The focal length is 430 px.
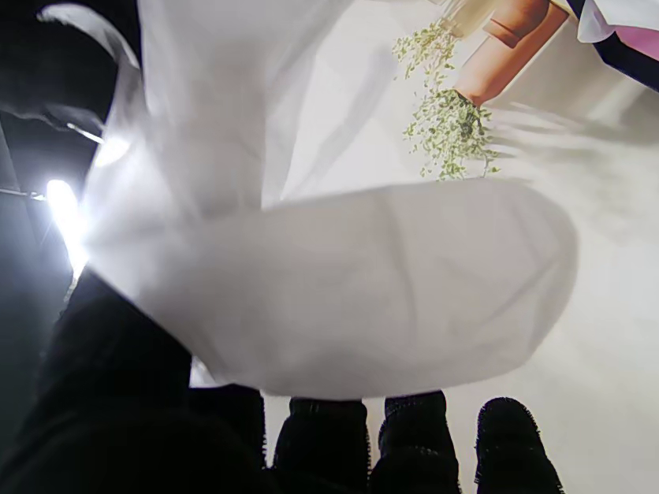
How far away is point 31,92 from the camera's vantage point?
0.095 meters

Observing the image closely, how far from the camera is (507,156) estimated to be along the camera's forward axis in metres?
0.628

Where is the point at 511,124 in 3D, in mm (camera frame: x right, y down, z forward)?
(251, -170, 626)

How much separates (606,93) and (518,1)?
0.637ft

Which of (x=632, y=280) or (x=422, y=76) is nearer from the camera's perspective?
(x=632, y=280)

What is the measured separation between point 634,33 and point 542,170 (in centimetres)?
30.3

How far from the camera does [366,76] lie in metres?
0.819

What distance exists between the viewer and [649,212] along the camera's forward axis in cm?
51.6

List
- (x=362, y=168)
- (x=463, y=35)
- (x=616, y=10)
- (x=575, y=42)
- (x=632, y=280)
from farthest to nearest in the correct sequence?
(x=362, y=168) → (x=463, y=35) → (x=575, y=42) → (x=632, y=280) → (x=616, y=10)

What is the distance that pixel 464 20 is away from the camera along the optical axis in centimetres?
69.6

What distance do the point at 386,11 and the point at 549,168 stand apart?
0.436 metres

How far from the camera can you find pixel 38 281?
8.978 ft

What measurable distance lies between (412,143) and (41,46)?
678mm

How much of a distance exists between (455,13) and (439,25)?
2.8 centimetres

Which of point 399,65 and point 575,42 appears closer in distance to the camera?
point 575,42

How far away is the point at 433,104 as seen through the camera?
2.331 ft

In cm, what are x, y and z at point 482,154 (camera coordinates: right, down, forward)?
(22.0, -13.4, 65.0)

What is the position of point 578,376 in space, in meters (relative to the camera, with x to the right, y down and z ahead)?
(0.295, 0.155, 0.532)

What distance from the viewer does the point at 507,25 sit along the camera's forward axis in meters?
0.643

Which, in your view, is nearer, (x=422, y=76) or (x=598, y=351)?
(x=598, y=351)

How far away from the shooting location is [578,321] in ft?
1.785

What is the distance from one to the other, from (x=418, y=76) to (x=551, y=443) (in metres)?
0.572

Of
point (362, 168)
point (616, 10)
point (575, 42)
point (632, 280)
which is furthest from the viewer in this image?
point (362, 168)
